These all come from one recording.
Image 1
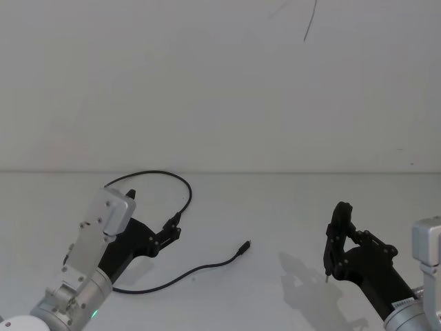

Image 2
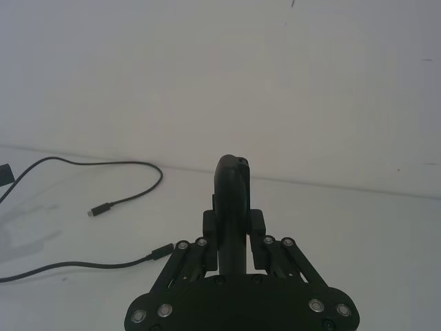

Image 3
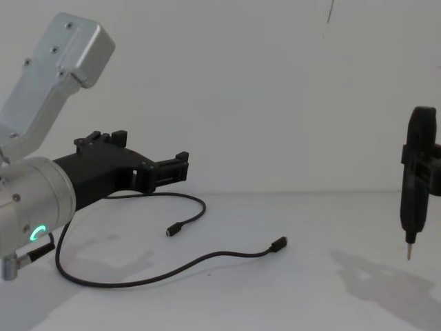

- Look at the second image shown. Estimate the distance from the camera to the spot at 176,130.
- 23 inches
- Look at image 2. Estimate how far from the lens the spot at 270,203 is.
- 20 inches
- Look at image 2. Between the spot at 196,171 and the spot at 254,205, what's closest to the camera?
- the spot at 254,205
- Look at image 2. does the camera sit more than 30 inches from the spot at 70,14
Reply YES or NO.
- NO
